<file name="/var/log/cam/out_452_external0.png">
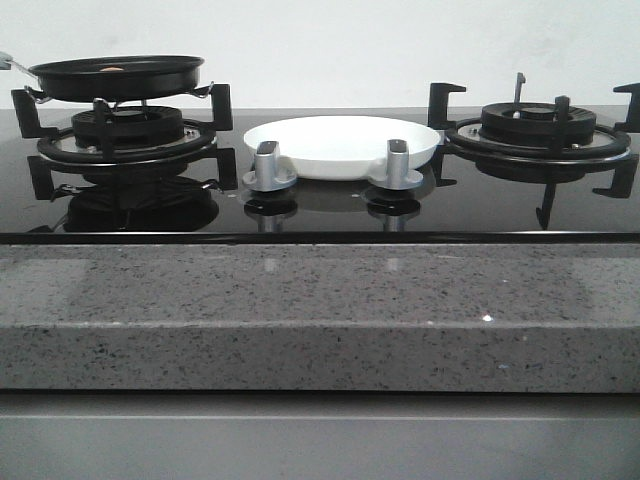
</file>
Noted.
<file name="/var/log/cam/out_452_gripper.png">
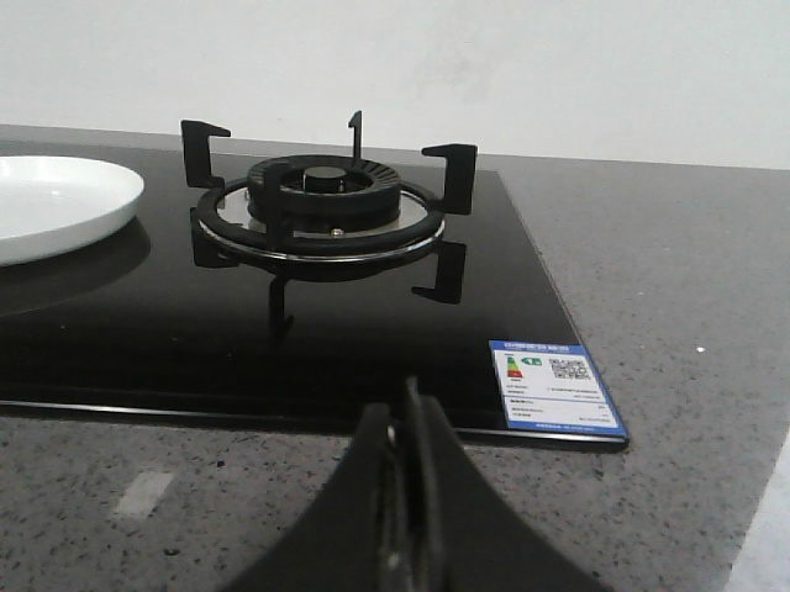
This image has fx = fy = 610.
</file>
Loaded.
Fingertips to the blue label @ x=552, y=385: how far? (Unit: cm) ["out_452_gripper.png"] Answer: 16.3 cm
